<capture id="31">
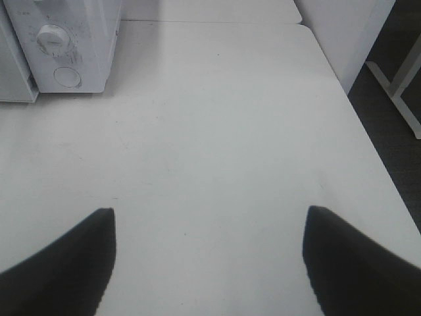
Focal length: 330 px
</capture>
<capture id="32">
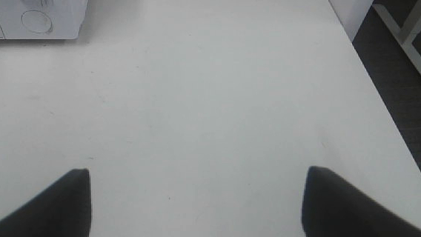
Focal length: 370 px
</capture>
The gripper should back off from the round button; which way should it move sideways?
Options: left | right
right
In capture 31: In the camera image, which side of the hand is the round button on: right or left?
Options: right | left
left
